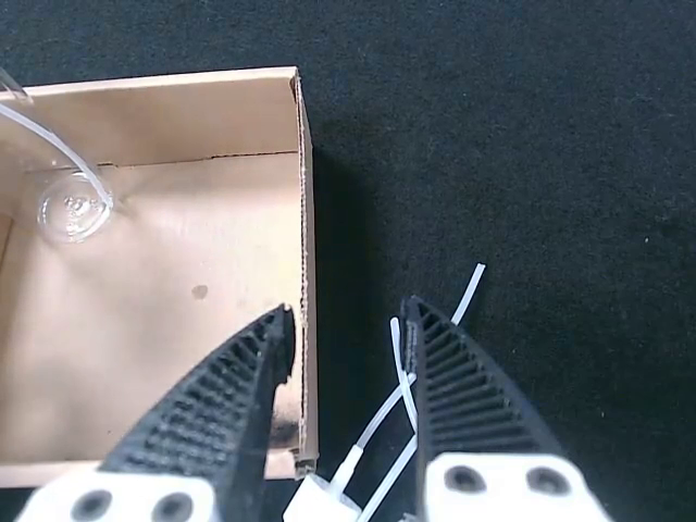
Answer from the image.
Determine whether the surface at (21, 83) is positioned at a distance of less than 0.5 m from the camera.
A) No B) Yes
B) Yes
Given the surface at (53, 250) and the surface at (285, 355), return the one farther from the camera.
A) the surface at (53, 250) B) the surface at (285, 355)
A) the surface at (53, 250)
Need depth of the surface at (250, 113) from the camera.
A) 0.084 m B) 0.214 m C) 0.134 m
B) 0.214 m
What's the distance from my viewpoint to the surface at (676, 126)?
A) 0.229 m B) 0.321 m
A) 0.229 m
